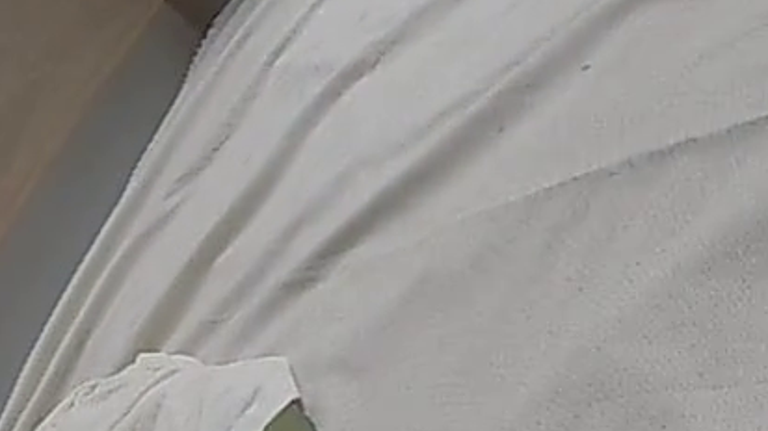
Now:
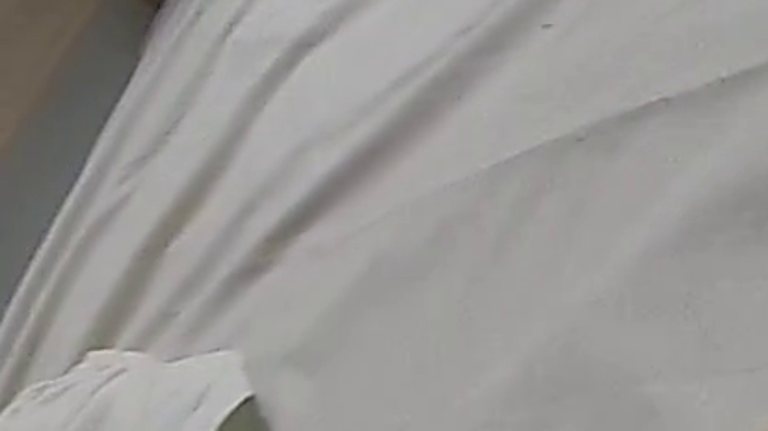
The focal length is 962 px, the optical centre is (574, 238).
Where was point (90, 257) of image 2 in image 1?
[135, 266]
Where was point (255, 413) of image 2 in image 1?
[302, 413]
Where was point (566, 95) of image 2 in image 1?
[601, 133]
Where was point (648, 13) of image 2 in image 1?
[678, 60]
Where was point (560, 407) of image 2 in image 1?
[589, 413]
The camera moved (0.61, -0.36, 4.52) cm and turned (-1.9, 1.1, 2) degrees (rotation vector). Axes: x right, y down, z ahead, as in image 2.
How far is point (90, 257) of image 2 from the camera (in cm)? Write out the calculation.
In image 1: (135, 266)
Lens distortion: too large to triangulate
Depth by eye: about 87.0 cm
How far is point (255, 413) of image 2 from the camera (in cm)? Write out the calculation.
In image 1: (302, 413)
Lens distortion: too large to triangulate
Depth by eye: about 51.0 cm
